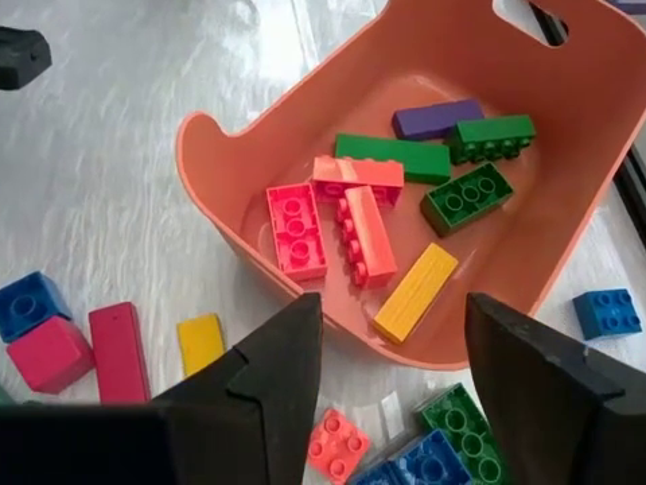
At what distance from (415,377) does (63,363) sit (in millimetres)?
209

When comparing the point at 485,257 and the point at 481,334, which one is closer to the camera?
the point at 481,334

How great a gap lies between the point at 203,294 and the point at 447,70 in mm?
271

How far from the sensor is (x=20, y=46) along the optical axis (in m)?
0.25

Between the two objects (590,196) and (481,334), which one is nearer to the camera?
(481,334)

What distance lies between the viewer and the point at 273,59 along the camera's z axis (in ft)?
1.29

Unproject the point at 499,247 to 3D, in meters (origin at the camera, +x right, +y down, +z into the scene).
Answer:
(0.130, 0.003, 0.316)

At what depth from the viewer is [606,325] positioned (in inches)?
11.41

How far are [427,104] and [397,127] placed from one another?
0.148 ft

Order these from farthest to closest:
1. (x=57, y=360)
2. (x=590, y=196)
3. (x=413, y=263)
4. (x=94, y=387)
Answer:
(x=413, y=263) → (x=94, y=387) → (x=57, y=360) → (x=590, y=196)

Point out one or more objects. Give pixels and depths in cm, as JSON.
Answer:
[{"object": "orange tub", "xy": [595, 94], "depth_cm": 28.8}]

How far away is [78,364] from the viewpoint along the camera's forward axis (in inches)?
10.12

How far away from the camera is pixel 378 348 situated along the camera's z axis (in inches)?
6.94

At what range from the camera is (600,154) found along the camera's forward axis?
0.824 feet

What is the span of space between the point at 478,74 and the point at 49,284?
35.1cm

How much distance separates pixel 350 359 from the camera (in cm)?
29.0

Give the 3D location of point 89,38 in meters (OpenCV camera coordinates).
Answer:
(-0.201, -0.177, 0.389)

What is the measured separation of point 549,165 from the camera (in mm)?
324
